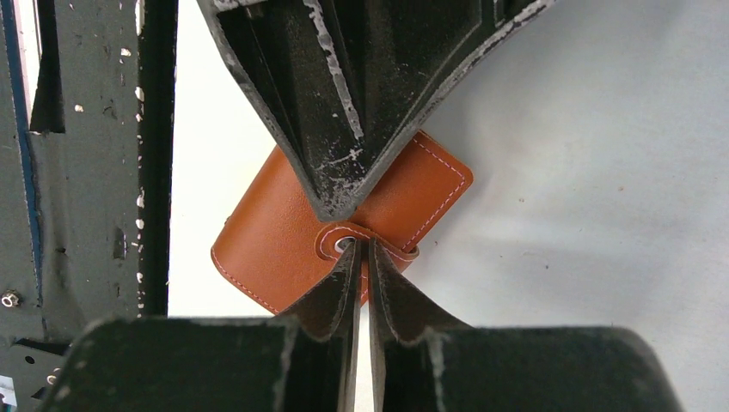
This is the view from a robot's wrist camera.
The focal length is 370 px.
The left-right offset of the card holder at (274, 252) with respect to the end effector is 3.8 cm to the left.
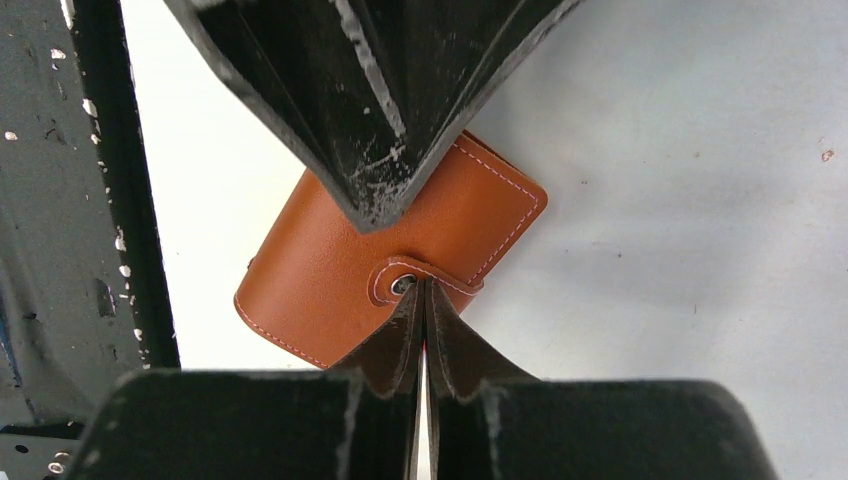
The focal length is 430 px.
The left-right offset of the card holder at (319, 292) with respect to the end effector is 3.6 cm to the left.
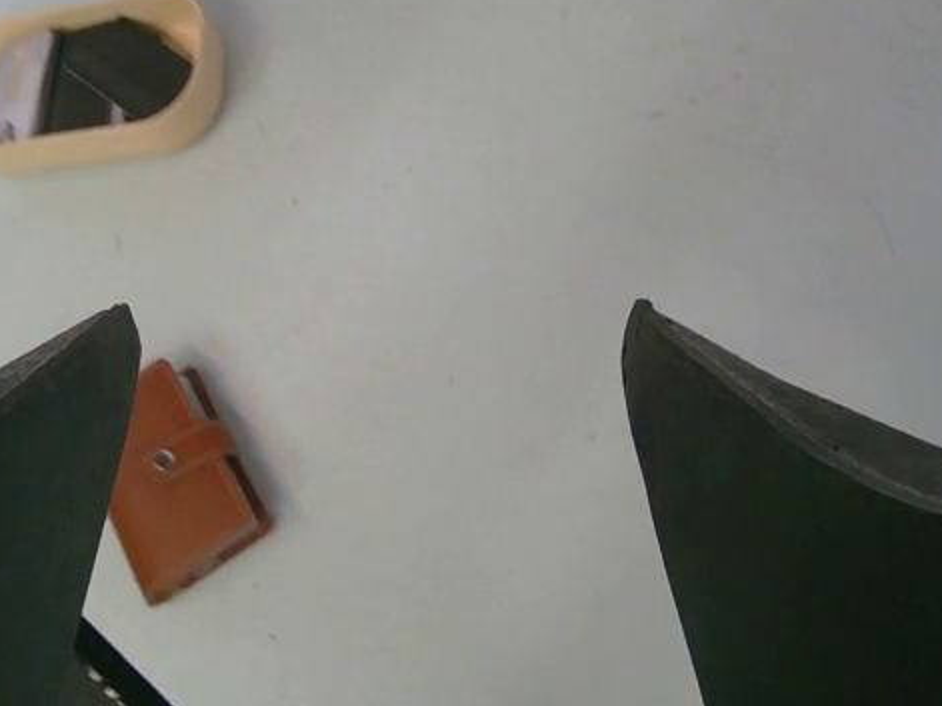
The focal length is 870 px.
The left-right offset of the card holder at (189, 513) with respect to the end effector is 9.7 cm to the left.
